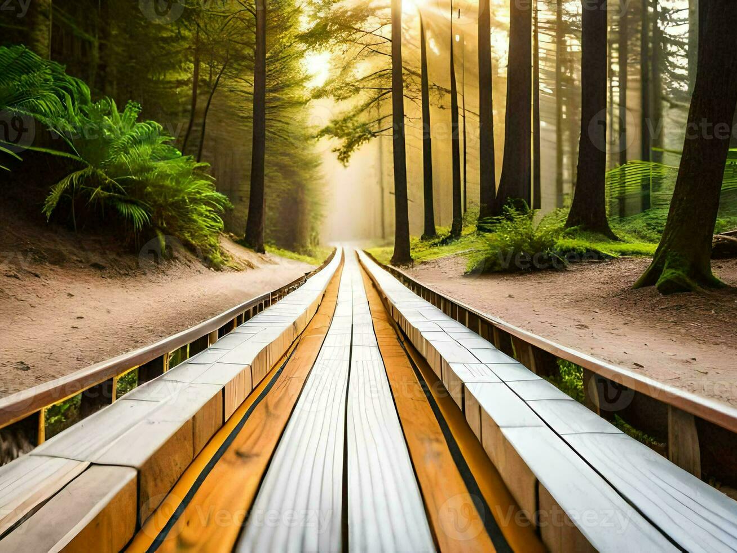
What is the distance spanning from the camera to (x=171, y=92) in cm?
1297

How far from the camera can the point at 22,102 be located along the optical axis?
15.3 feet

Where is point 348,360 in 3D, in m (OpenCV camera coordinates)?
(-0.15, 0.62, 2.82)

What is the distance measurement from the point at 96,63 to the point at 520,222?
10.8m

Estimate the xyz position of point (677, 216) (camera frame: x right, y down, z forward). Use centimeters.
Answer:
(375, -73, 484)

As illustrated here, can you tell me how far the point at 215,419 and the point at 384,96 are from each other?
1535 cm

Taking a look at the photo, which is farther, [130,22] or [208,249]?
[130,22]

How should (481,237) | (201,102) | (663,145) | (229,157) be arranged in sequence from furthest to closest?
1. (663,145)
2. (229,157)
3. (201,102)
4. (481,237)

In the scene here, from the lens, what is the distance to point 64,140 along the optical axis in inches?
228

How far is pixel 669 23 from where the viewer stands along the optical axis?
1903 cm

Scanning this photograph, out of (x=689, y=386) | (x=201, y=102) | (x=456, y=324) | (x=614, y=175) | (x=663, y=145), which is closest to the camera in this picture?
(x=689, y=386)

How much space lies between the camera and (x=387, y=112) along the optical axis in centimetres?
2490

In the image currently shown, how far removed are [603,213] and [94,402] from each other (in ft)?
30.7

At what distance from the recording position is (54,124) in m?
5.31

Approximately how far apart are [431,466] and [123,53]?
1301 cm

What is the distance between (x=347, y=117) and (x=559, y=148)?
16474mm

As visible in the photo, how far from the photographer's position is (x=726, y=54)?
459cm

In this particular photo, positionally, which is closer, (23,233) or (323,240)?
(23,233)

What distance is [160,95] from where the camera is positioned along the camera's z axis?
41.0 ft

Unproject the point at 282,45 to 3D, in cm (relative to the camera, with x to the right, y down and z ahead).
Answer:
(-318, -851, 1396)

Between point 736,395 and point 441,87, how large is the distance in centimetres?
1739

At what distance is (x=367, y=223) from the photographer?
63.2 meters

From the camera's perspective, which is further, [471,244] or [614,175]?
[471,244]
